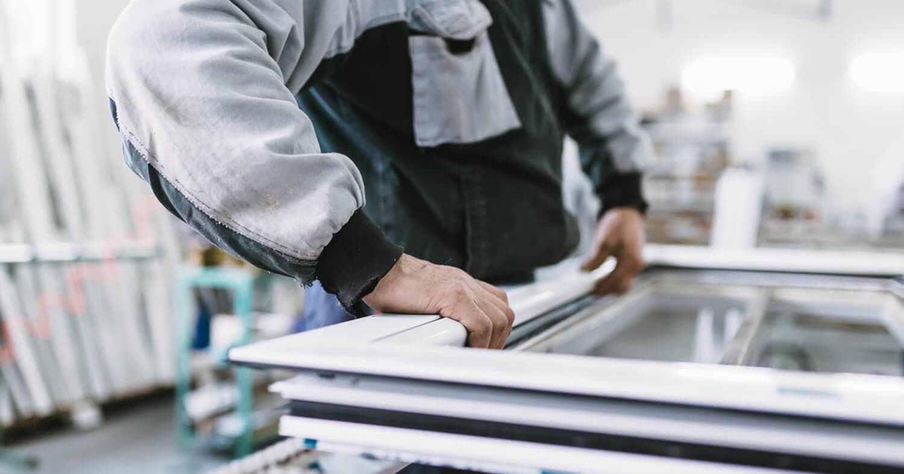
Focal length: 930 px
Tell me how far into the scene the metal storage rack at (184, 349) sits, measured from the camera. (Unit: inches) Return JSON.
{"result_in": 137.8}
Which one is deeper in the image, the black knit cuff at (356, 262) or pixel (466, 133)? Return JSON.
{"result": "pixel (466, 133)"}
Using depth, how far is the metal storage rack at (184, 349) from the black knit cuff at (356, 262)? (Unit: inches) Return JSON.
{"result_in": 107.0}
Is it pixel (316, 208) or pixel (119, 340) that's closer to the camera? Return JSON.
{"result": "pixel (316, 208)"}
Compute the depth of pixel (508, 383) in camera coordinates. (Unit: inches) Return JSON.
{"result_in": 30.6}
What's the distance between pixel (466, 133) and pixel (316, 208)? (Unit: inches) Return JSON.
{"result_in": 14.2}
